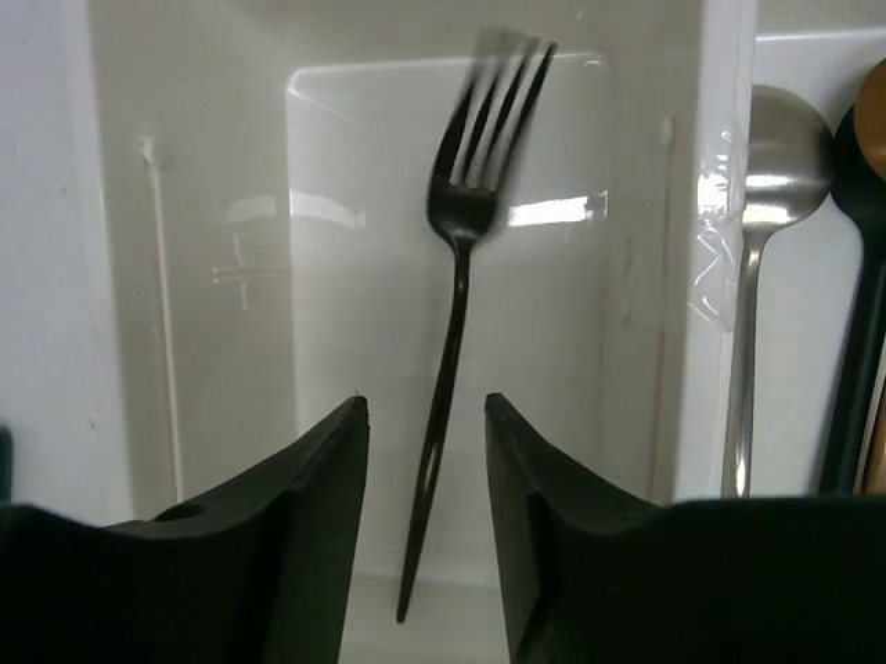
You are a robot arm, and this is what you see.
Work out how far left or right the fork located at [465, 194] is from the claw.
Right: 1.3 centimeters
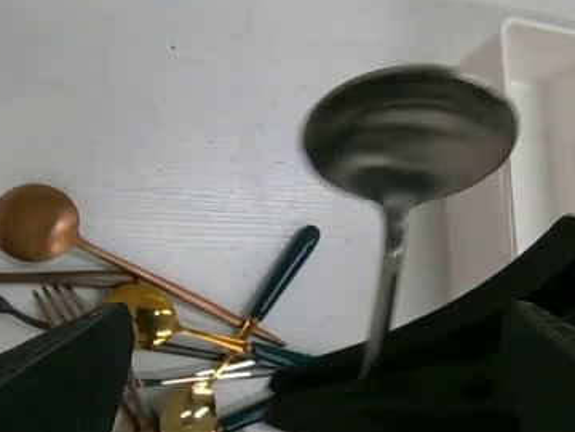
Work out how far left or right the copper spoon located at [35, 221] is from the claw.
Left: 17.5 centimeters
